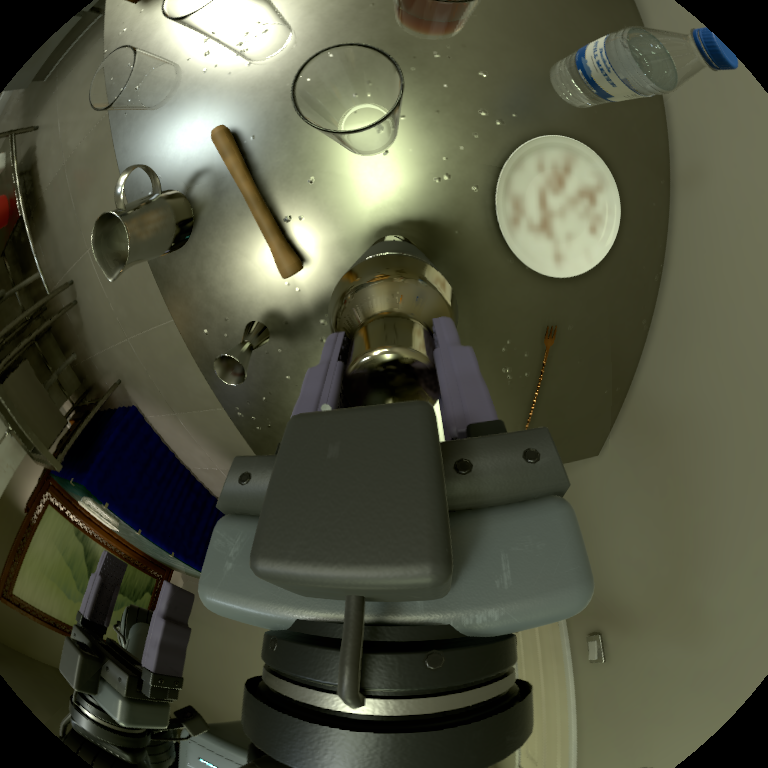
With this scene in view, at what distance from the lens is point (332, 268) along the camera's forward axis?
314 mm

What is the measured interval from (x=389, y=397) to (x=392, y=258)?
8.4 cm

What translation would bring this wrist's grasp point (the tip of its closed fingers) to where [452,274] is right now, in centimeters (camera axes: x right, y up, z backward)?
(7.5, 10.6, -15.7)

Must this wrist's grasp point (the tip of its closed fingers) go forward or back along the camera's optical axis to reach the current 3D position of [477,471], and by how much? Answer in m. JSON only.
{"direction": "back", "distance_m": 0.092}

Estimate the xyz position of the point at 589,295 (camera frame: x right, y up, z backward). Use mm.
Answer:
(278, 120, -312)

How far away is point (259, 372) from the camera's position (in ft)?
1.352

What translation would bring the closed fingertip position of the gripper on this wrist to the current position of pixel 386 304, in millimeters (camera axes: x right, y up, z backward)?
(-3, 20, 13)

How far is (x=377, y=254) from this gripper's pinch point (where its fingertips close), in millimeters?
64

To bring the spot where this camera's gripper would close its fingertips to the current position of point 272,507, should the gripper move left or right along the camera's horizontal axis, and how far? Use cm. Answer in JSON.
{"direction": "left", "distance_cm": 2.3}

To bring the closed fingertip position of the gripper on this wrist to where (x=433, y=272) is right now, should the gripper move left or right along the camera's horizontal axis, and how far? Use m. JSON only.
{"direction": "right", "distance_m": 0.024}

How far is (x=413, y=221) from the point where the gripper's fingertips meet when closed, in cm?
19.8

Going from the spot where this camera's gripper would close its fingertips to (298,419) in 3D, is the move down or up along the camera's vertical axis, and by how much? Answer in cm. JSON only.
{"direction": "down", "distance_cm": 2.8}

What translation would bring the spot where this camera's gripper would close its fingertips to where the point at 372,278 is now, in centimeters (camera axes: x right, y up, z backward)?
(-1.1, 3.6, 0.8)

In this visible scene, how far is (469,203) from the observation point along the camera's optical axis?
26.1 centimetres

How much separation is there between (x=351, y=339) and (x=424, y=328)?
4.0 cm

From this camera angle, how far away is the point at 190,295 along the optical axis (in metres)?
0.331

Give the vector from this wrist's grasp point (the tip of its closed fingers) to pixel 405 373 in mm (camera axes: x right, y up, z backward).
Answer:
(4, -16, 38)

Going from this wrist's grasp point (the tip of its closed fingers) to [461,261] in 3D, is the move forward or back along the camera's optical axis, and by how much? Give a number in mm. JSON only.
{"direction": "forward", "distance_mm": 147}

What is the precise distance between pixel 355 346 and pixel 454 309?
0.234 ft

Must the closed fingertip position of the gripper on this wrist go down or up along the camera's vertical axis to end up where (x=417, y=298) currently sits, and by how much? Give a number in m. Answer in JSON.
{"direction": "up", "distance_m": 0.024}
